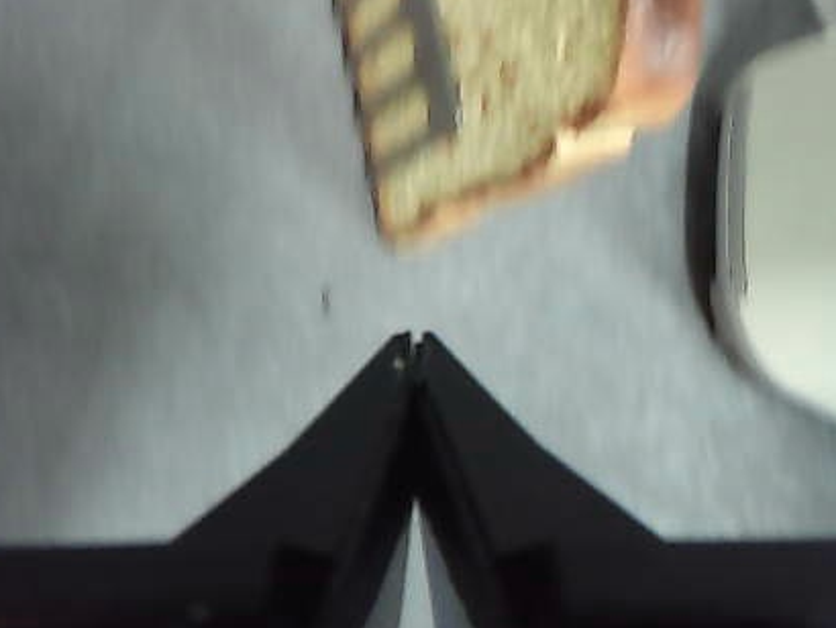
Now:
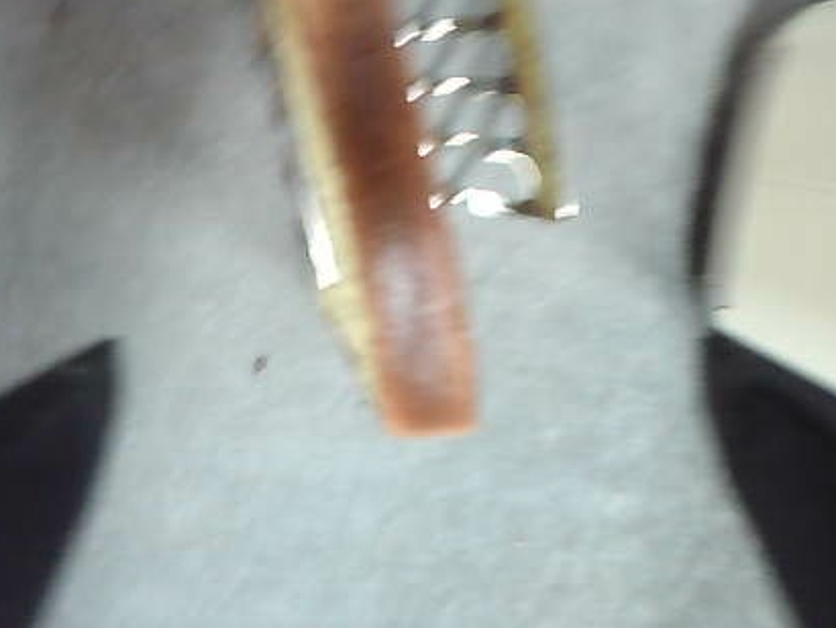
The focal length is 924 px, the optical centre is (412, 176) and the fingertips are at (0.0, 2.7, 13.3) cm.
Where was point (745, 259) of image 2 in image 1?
[745, 236]
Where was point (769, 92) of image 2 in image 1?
[739, 120]
